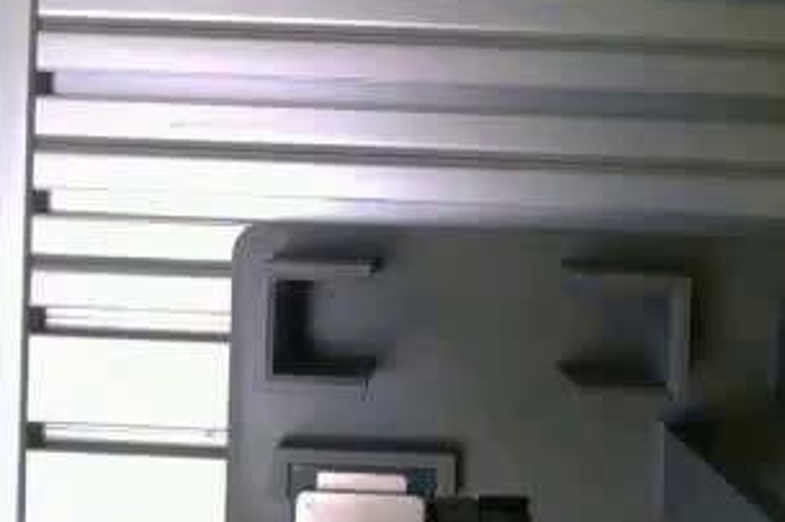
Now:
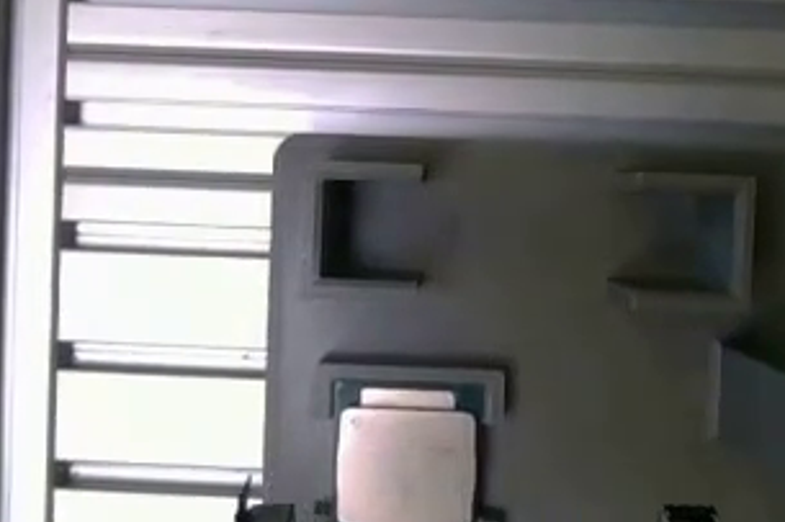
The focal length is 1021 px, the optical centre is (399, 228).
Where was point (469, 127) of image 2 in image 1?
[424, 215]
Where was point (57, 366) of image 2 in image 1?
[27, 446]
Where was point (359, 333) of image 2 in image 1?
[313, 419]
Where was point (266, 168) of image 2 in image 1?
[226, 257]
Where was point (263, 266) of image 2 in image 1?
[225, 350]
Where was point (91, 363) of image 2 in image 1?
[60, 442]
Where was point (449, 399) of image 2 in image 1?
[400, 484]
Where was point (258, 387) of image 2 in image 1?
[220, 466]
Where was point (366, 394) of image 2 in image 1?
[321, 478]
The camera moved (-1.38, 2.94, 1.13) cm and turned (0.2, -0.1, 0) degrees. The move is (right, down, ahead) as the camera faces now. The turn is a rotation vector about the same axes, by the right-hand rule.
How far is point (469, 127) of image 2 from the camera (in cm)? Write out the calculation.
In image 1: (424, 215)
Lens distortion: small
With the camera's turn undone = (424, 215) rotated by (-0.2, 0.1, 0) degrees = (426, 219)
Parallax in y = 219 - 127 = 92 px
Pixels from centre = 219 - 228 = -9 px
Depth = (focal length * move down - pixels from centre * move ahead) / parallax = (1021 * 2.94 - (-9) * 1.13) / 92 = (3001.74 - (-10.17)) / 92 = 3011.91 / 92 = 32.7 cm
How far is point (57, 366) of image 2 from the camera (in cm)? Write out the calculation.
In image 1: (27, 446)
Lens distortion: small
With the camera's turn undone = (27, 446) rotated by (-0.2, 0.1, 0) degrees = (29, 450)
Parallax in y = 450 - 366 = 84 px
Pixels from centre = 450 - 228 = 222 px
Depth = (focal length * move down - pixels from centre * move ahead) / parallax = (1021 * 2.94 - 222 * 1.13) / 84 = (3001.74 - 250.86) / 84 = 2750.88 / 84 = 32.7 cm
